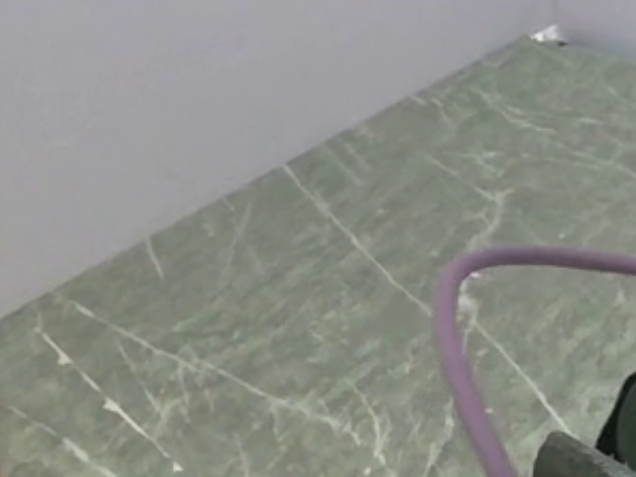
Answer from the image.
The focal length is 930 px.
The spot at (592, 300) lies at roughly 25 in from the camera.
The range from the camera to the spot at (510, 422) is 22 in.
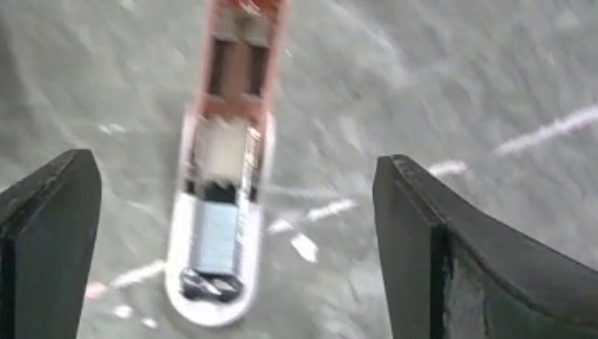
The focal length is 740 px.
The spot at (432, 9) lies at roughly 11 in from the camera.
The range from the camera to the spot at (449, 238) is 4 in.
